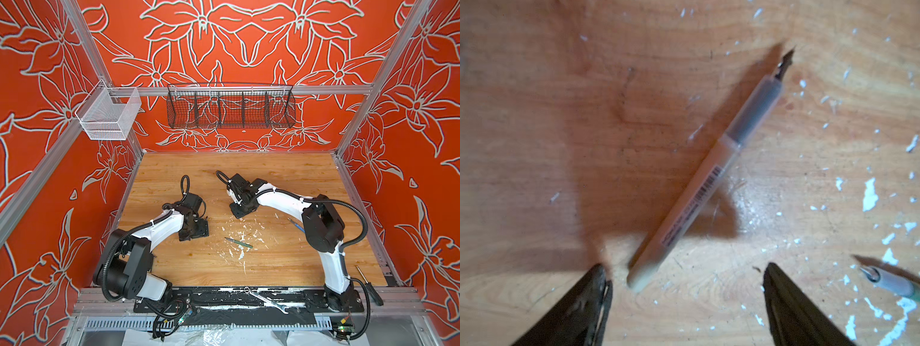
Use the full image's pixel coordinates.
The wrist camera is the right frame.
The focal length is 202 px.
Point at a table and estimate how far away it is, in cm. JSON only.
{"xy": [484, 141], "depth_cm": 7.8}
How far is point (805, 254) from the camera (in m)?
0.123
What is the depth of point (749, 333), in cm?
13.7
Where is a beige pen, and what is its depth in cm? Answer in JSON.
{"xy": [691, 191], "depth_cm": 9.2}
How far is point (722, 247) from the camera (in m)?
0.112
